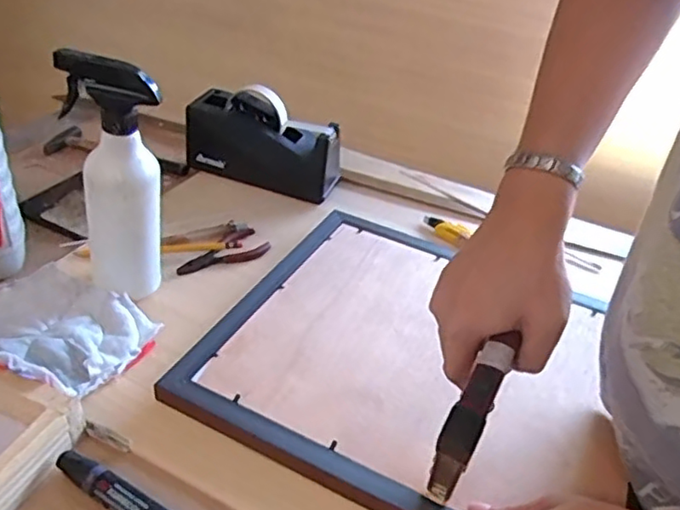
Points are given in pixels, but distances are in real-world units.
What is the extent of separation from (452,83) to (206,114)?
2.818ft

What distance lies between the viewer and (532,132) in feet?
1.356

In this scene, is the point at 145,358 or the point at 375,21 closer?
the point at 145,358

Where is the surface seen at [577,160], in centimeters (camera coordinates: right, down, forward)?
(15.1, -6.0, 40.3)

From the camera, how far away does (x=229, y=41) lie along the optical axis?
157.3cm

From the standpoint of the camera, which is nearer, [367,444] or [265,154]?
[367,444]

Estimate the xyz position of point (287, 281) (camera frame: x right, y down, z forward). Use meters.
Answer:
(-0.056, 0.028, 0.649)

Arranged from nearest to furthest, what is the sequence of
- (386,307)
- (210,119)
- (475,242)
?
(475,242)
(386,307)
(210,119)

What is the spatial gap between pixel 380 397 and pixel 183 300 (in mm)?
234

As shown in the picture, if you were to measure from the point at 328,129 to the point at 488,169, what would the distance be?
712 millimetres

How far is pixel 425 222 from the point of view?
0.812 m

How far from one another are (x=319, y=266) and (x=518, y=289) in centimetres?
32.0

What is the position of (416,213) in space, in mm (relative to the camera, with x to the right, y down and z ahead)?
(100, -54, 824)

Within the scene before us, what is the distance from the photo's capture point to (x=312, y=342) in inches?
22.80

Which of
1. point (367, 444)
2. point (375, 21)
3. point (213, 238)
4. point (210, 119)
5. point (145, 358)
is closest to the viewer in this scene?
point (367, 444)

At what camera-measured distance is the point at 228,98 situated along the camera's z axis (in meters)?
0.822

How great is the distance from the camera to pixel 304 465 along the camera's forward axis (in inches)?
19.16

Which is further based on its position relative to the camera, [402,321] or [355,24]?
[355,24]

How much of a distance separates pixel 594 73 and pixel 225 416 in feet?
1.218

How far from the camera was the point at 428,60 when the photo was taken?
5.039ft

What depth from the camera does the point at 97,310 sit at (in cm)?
58.8

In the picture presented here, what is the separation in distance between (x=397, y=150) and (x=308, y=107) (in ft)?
0.827

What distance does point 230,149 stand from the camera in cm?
82.4
